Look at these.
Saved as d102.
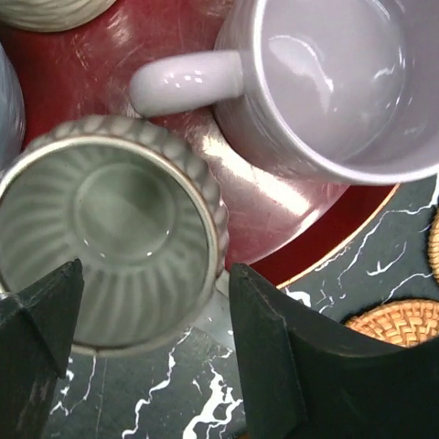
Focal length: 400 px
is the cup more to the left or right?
Right.

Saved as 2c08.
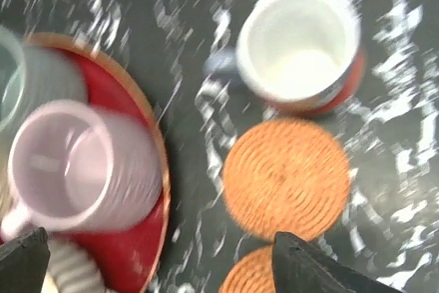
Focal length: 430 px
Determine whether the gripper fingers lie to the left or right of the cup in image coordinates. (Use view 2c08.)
Right.

